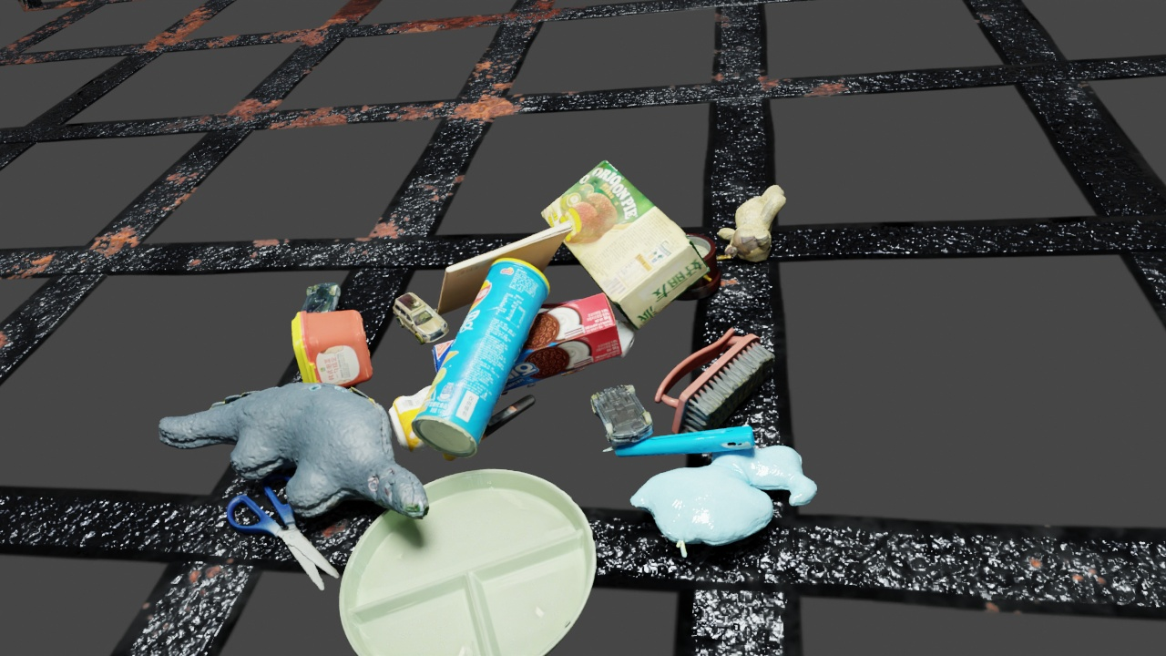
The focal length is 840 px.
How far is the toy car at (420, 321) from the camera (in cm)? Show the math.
Opposite edges: (396, 298), (440, 338)
Real size across the view: about 7.6 cm
Size in the image = sqrt((440 - 396)^2 + (338 - 298)^2) = 59 px
Depth = focal length * real size / size in the image = 840 * 7.6 / 59 = 108.2 cm
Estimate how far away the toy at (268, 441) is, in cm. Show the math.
Opposite edges: (158, 436), (391, 436)
Real size across the view: about 24.0 cm
Size in the image = 391 - 158 = 233 px
Depth = focal length * real size / size in the image = 840 * 24.0 / 233 = 86.5 cm
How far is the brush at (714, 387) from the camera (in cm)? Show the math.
Opposite edges: (672, 432), (768, 349)
Real size across the view: about 13.4 cm
Size in the image = sqrt((768 - 672)^2 + (432 - 349)^2) = 127 px
Depth = focal length * real size / size in the image = 840 * 13.4 / 127 = 88.6 cm
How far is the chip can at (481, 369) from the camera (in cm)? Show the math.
Opposite edges: (527, 262), (437, 450)
Real size across the view: about 21.7 cm
Size in the image = sqrt((527 - 437)^2 + (450 - 262)^2) = 208 px
Depth = focal length * real size / size in the image = 840 * 21.7 / 208 = 87.6 cm
